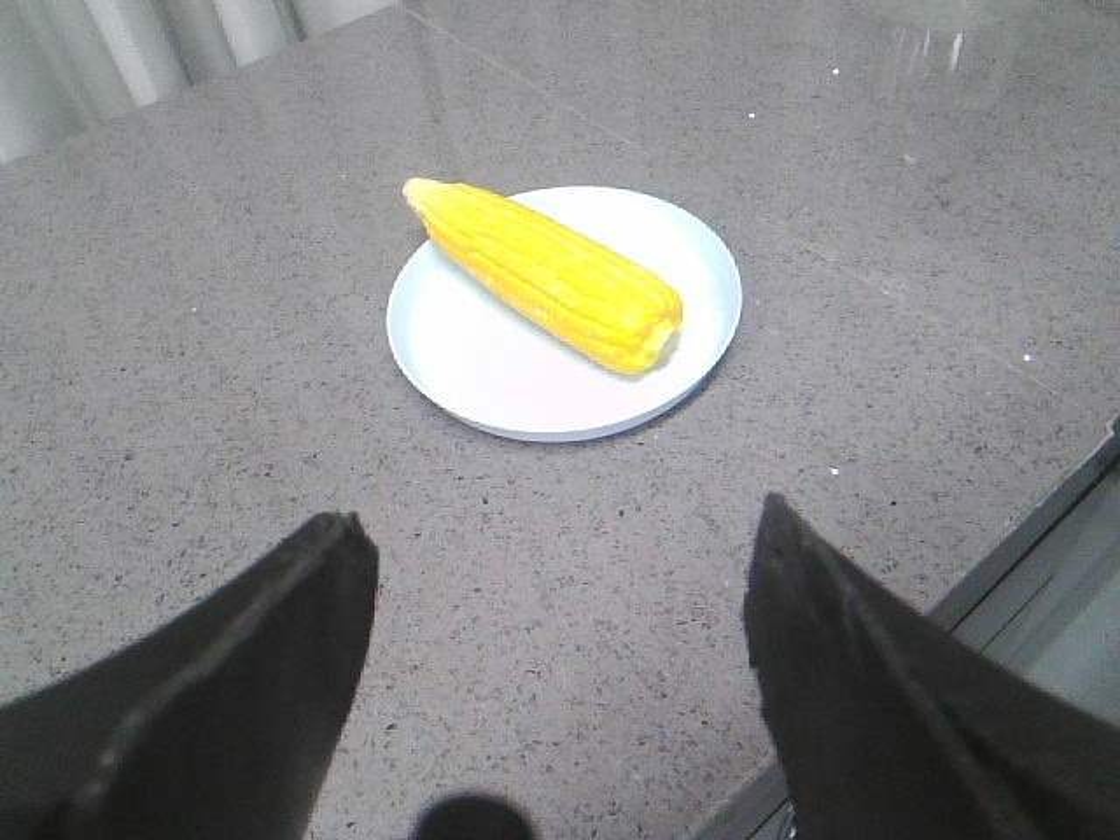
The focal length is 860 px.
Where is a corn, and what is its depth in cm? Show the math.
Location: (604, 305)
Edges: (512, 305), (561, 224)
Size in pixels = √((561 - 512)² + (305 - 224)²) = 95 px
Physical size ≈ 4.8 cm
Distance from the camera = focal length · physical size / size in pixels = 860 · 4.8 / 95 = 43.5 cm
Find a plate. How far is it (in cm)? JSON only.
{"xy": [483, 363], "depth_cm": 43.9}
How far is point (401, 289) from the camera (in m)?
0.46
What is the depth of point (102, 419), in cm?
44.5
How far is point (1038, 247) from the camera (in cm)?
46.2
